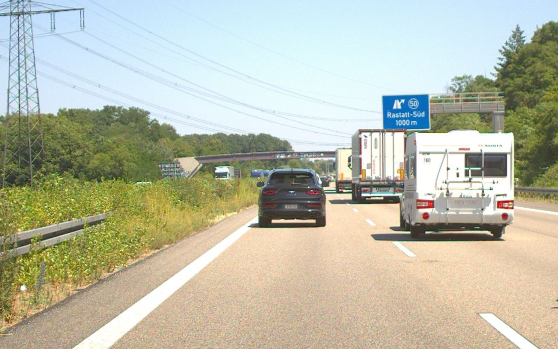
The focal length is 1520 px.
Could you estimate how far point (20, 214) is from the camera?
18.6 m

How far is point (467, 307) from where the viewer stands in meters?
17.2

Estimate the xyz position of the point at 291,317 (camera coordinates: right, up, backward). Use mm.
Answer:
(139, -1515, -16249)

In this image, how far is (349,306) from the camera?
1734 centimetres

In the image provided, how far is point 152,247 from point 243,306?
10543 mm

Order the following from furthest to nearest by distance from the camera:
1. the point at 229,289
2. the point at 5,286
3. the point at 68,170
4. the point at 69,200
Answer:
the point at 68,170 > the point at 69,200 > the point at 229,289 > the point at 5,286

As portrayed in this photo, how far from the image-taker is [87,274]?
2124cm

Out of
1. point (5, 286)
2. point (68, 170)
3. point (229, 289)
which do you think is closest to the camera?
point (5, 286)

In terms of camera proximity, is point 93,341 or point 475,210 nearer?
point 93,341

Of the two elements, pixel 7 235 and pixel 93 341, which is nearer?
pixel 93 341

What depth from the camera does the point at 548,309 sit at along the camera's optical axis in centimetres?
1691

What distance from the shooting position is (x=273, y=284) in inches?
826

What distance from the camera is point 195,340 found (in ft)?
46.1

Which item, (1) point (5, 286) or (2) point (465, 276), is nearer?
(1) point (5, 286)

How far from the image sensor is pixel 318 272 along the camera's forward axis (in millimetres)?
23562

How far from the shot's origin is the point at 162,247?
99.0ft

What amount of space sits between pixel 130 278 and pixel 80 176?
7.41 meters

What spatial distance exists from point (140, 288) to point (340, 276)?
3443 millimetres

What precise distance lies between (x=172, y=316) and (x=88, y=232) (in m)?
7.49

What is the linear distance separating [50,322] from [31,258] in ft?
13.4

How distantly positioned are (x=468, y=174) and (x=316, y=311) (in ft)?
56.0

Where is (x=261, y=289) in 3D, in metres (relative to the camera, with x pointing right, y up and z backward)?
(-0.23, -1.50, -19.94)

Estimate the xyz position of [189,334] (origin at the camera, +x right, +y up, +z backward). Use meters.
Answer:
(-0.86, -1.51, -14.52)
